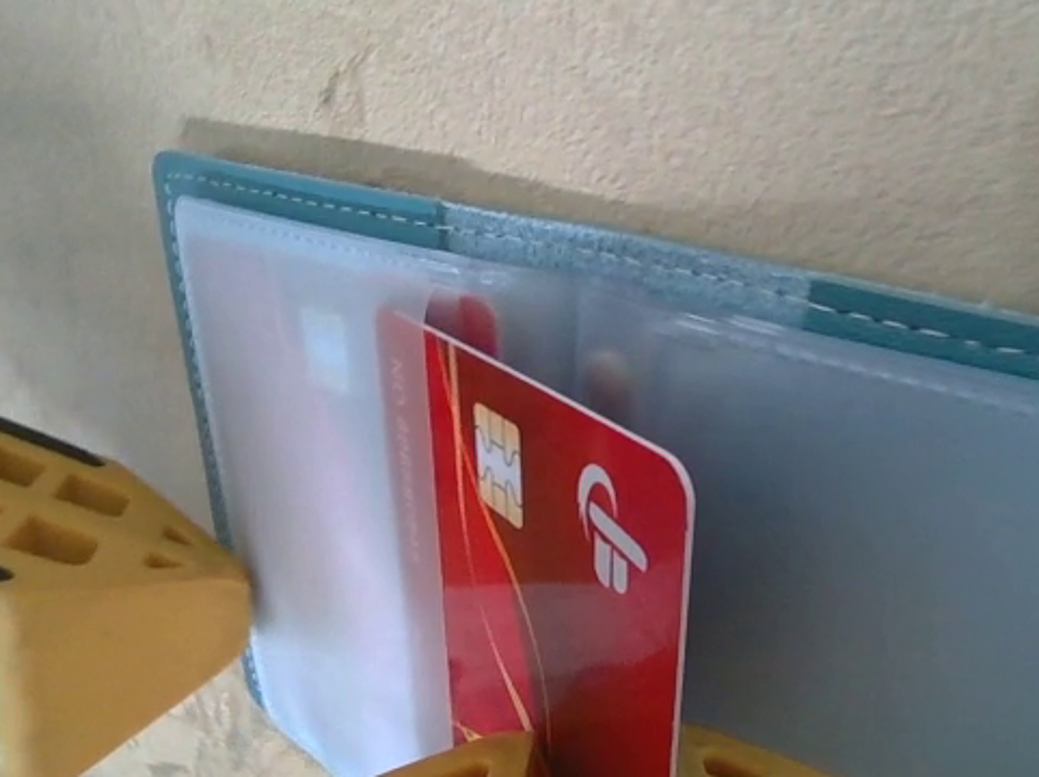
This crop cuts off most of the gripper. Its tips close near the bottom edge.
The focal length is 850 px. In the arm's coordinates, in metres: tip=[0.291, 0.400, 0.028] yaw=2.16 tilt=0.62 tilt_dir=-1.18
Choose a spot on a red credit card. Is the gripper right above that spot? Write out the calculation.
Red credit card: at (556, 596)
Going straight down, the gripper lands at: (599, 767)
Error right in the image ≈ -0.001 m
Error up in the image ≈ 0.024 m
Image right, in the arm's axes = (cos(yaw), sin(yaw)) = (cos(2.16), sin(2.16)) = (-0.556, 0.831)
Image up, in the arm's axes = (-sin(yaw), cos(yaw)) = (-0.831, -0.556)
Move = error right × image right + error up × image up = -0.001 × (-0.556, 0.831) + 0.024 × (-0.831, -0.556) = (-0.019, -0.014) m
Target = tip + move = (0.291, 0.400) + (-0.019, -0.014) = (0.272, 0.386) m
Length of the move = √((-0.019)² + (-0.014)²) = 0.024 m
Lined up (within 0.02 m)? 0.024 ≥ 0.02, so no
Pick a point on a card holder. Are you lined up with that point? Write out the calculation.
Card holder: at (1031, 596)
Going straight down, the gripper lands at: (599, 767)
Error right in the image ≈ 0.037 m
Error up in the image ≈ 0.027 m
Image right, in the arm's axes = (cos(yaw), sin(yaw)) = (cos(2.16), sin(2.16)) = (-0.556, 0.831)
Image up, in the arm's axes = (-sin(yaw), cos(yaw)) = (-0.831, -0.556)
Move = error right × image right + error up × image up = 0.037 × (-0.556, 0.831) + 0.027 × (-0.831, -0.556) = (-0.043, 0.016) m
Target = tip + move = (0.291, 0.400) + (-0.043, 0.016) = (0.248, 0.416) m
Length of the move = √((-0.043)² + 0.016²) = 0.046 m
Lined up (within 0.02 m)? 0.046 ≥ 0.02, so no
